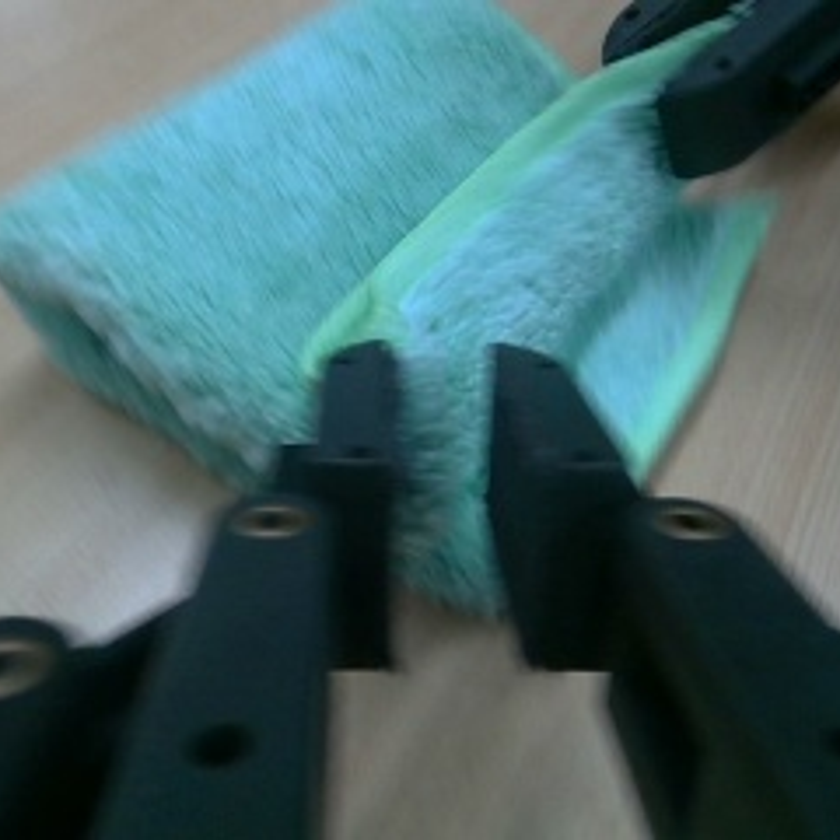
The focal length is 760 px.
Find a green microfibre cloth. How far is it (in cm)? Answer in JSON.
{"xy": [477, 246], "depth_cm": 11.9}
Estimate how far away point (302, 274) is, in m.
0.14
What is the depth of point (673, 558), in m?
0.07
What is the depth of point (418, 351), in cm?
10.6
